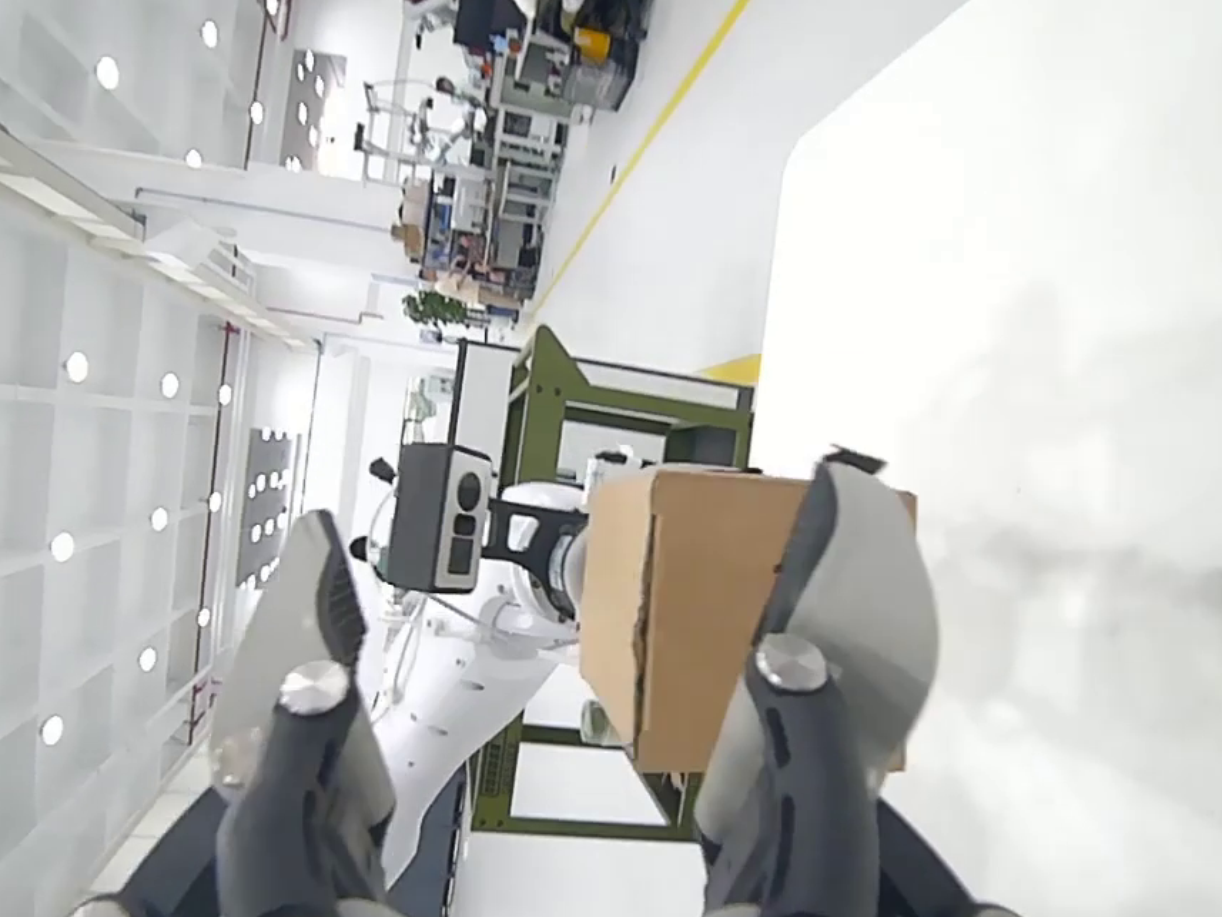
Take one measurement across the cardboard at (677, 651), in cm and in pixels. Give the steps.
Actual size ≈ 9.3 cm
Edge pixels: (662, 772), (702, 468)
Size in the image = √((702 - 662)² + (772 - 468)²) = 307 px
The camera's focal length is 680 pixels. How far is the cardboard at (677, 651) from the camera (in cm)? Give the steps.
Distance = focal length · actual size / size in the image = 680 · 9.3 / 307 = 20.6 cm
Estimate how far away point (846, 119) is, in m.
0.511
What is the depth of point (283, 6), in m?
5.802
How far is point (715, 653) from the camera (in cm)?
20.5
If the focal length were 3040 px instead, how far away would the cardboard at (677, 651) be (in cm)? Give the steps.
Distance = focal length · actual size / size in the image = 3040 · 9.3 / 307 = 92.1 cm
